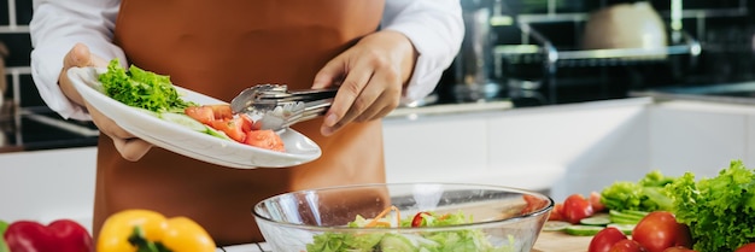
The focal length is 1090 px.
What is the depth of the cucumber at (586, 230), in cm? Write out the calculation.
Endpoints: (562, 230), (599, 231)
Actual span ≈ 4.9 cm
Span in the image = √((599 − 562)² + (231 − 230)²) = 37 px
Distance from the camera = focal length × actual span ÷ span in the image = 1090 × 4.9 ÷ 37 = 144.4 cm
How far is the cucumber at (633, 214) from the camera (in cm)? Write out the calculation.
Endpoints: (620, 212), (648, 214)
Actual span ≈ 3.8 cm
Span in the image = √((648 − 620)² + (214 − 212)²) = 28 px
Distance from the camera = focal length × actual span ÷ span in the image = 1090 × 3.8 ÷ 28 = 147.9 cm
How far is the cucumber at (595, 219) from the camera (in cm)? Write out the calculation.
Endpoints: (580, 221), (610, 218)
Actual span ≈ 4.2 cm
Span in the image = √((610 − 580)² + (221 − 218)²) = 30 px
Distance from the camera = focal length × actual span ÷ span in the image = 1090 × 4.2 ÷ 30 = 152.6 cm
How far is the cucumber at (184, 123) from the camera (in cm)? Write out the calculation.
Endpoints: (161, 113), (208, 129)
Actual span ≈ 4.9 cm
Span in the image = √((208 − 161)² + (129 − 113)²) = 50 px
Distance from the camera = focal length × actual span ÷ span in the image = 1090 × 4.9 ÷ 50 = 106.8 cm
